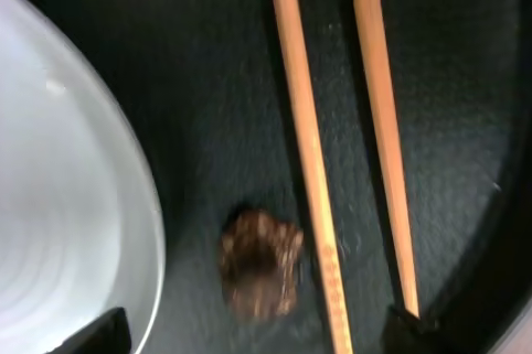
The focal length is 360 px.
1. Are you pointing at the dark scrap closely enough that the miss is under 30 millimeters?
[1] Yes [2] No
1
2. Measured only along the gripper's pointing direction, how far away from the fingertips is the dark scrap?
[1] 89 millimeters [2] 44 millimeters
2
